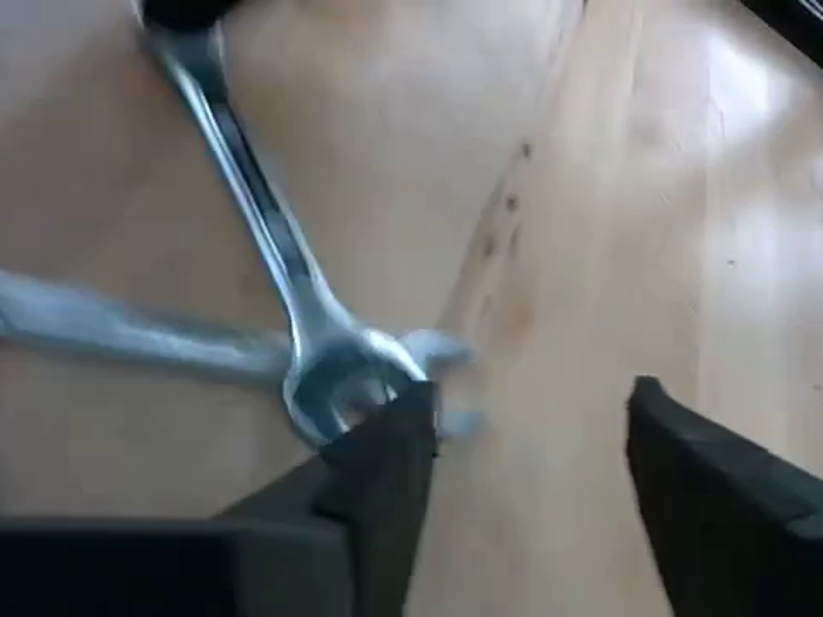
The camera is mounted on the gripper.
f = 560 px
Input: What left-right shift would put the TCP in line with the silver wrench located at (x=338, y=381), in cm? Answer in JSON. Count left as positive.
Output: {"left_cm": 4.5}
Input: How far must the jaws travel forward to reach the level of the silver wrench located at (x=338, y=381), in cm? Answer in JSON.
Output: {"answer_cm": 2.4}
